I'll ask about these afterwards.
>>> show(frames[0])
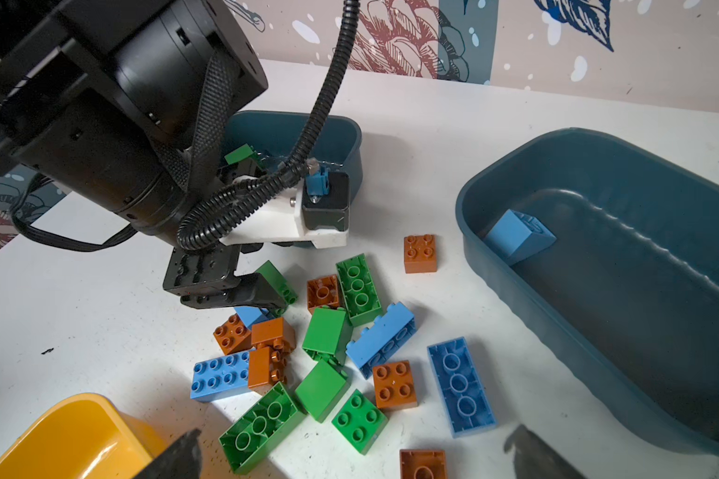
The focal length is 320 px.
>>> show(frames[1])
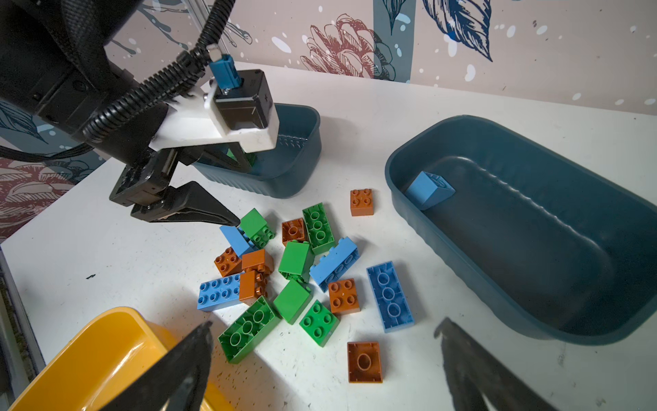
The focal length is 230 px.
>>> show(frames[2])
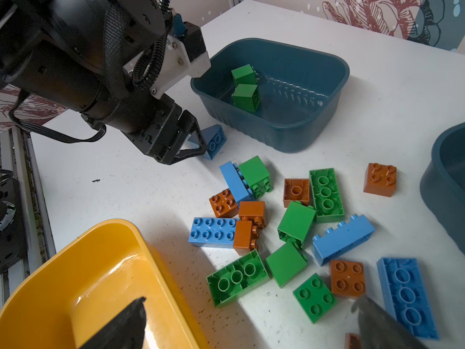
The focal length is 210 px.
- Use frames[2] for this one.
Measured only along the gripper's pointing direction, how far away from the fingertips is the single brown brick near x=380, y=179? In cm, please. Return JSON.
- {"value_cm": 18}
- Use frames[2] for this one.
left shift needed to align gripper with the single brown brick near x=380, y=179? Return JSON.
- {"value": false}
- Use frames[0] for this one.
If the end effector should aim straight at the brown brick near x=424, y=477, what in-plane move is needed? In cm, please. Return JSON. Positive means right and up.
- {"right_cm": 5, "up_cm": -13}
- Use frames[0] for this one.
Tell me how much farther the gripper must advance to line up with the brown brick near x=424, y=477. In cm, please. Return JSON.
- {"value_cm": 7}
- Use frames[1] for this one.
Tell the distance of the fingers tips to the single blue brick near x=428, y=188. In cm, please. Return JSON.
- {"value_cm": 25}
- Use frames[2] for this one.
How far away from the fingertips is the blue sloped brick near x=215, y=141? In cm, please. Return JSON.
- {"value_cm": 29}
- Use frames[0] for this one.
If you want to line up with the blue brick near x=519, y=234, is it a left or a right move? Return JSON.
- {"value": "right"}
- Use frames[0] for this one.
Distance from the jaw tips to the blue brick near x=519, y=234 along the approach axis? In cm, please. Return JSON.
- {"value_cm": 20}
